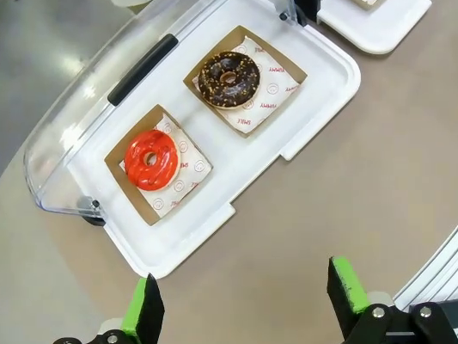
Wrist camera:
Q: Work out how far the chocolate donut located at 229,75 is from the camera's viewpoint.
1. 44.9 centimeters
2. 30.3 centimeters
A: 1
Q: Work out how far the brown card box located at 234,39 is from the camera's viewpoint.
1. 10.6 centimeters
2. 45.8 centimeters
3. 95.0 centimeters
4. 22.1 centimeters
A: 2
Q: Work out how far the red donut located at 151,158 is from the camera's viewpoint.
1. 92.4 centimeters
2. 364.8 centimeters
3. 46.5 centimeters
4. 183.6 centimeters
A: 3
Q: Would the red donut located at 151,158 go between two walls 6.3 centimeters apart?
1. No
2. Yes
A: 1
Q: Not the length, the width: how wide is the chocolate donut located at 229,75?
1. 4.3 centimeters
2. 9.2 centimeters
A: 2
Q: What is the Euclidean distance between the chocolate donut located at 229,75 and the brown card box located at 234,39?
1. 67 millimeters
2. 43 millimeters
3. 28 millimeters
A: 1
